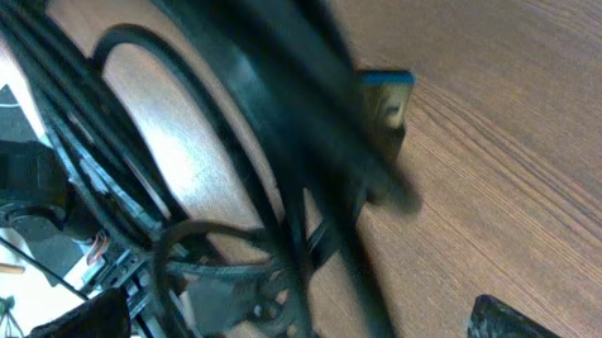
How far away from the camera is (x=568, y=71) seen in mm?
405

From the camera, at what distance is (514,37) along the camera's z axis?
1.432 ft

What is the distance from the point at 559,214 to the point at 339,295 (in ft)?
0.71

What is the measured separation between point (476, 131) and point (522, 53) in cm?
9.9

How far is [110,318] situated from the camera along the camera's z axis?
8.4 centimetres

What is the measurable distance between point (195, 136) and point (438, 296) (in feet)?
1.15

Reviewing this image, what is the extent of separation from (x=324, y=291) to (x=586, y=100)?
316 millimetres

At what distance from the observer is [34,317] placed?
4.969ft

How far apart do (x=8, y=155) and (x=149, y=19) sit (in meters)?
0.34

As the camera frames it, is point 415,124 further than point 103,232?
No

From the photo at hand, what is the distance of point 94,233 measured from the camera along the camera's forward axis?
0.48m

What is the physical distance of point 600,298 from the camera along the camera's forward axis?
33.7 centimetres

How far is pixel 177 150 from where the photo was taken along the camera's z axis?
54.3 centimetres

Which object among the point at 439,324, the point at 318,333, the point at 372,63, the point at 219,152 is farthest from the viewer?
the point at 219,152

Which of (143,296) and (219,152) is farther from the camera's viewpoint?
(219,152)

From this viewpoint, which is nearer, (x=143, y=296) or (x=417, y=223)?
(x=417, y=223)

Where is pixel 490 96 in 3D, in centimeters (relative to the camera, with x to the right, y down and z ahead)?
(19.7, -7.5, 42.3)

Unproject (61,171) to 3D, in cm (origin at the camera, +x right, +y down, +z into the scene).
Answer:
(-24.9, 0.3, 42.6)

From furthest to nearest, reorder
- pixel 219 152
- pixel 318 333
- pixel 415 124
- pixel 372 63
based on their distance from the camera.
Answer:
1. pixel 219 152
2. pixel 372 63
3. pixel 415 124
4. pixel 318 333

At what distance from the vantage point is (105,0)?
27.87 inches

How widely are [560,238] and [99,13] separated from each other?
2.457 ft

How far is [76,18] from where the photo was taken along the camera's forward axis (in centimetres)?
72.0

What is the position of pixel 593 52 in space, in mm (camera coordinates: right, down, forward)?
(292, -116, 403)
